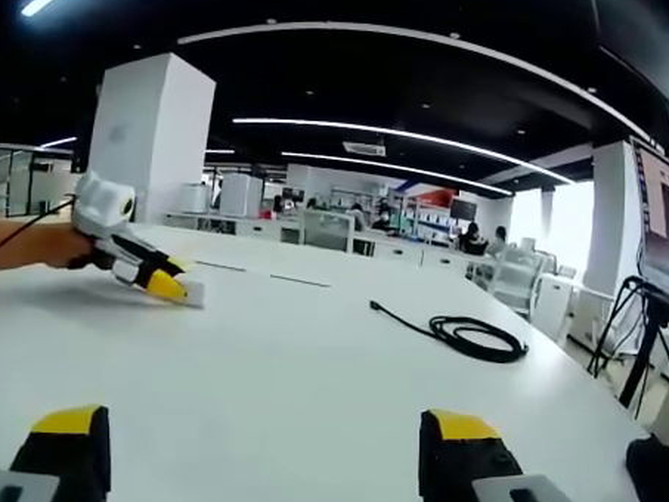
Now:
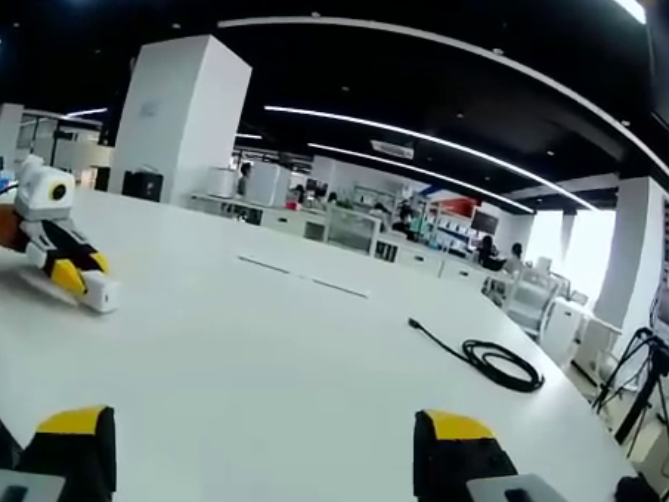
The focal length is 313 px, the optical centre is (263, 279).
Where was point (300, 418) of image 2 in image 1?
[216, 401]
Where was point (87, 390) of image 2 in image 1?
[12, 378]
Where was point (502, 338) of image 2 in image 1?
[477, 312]
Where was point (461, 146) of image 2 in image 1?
[431, 137]
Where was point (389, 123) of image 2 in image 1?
[357, 122]
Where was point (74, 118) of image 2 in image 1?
[47, 149]
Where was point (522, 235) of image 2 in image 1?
[503, 218]
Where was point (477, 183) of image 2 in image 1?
[452, 173]
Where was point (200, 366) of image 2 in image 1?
[123, 356]
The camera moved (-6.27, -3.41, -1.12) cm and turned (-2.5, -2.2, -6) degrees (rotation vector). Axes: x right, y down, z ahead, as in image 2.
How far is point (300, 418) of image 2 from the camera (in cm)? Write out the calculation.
Same point in image 1: (216, 401)
Lens distortion: too large to triangulate
Depth by eye ≈ 22.6 cm
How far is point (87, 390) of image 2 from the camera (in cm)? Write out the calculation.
Same point in image 1: (12, 378)
Lens distortion: too large to triangulate
Depth by eye ≈ 19.5 cm
